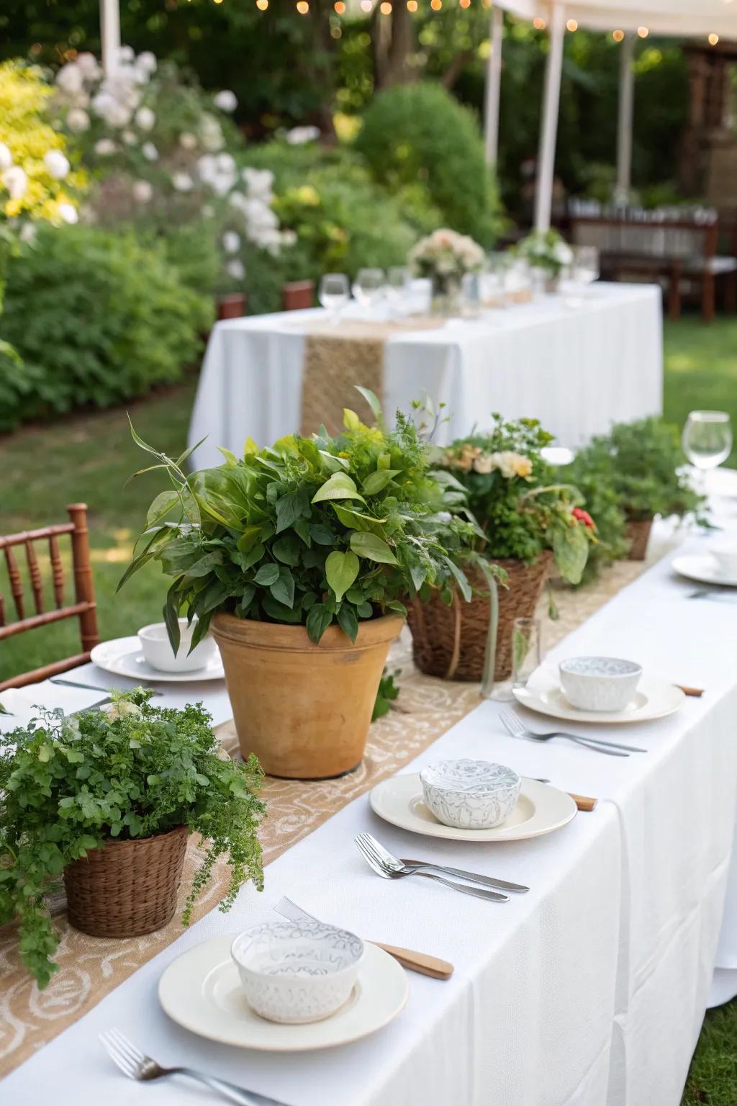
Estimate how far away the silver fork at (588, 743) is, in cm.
172.9
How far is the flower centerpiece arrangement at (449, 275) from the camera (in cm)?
494.1
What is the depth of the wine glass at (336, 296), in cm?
463.7
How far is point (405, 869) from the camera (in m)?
1.346
